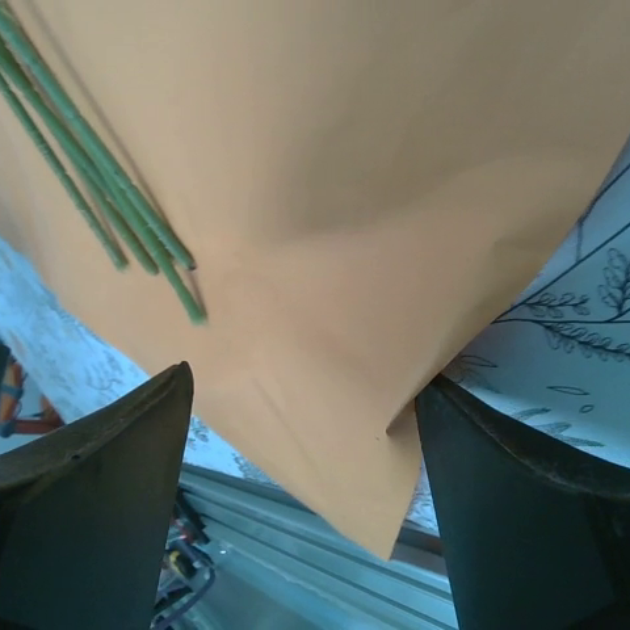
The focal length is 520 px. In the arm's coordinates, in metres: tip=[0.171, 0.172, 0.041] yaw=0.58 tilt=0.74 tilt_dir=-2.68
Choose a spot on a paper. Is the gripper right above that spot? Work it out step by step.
Paper: at (368, 169)
Going straight down, the gripper lands at: (359, 329)
Offset right in the image: about -0.003 m
Offset up in the image: about 0.054 m
Image right, in the arm's axes = (cos(yaw), sin(yaw)) = (cos(0.58), sin(0.58)) = (0.836, 0.548)
Image up, in the arm's axes = (-sin(yaw), cos(yaw)) = (-0.548, 0.836)
Move = offset right * image right + offset up * image up = -0.003 * (0.836, 0.548) + 0.054 * (-0.548, 0.836) = (-0.032, 0.043) m
New position = tip + move = (0.171, 0.172) + (-0.032, 0.043) = (0.139, 0.215) m
Length of the move = sqrt((-0.032)^2 + 0.043^2) = 0.054 m
Lined up (within 0.02 m)? 0.054 >= 0.02, so no
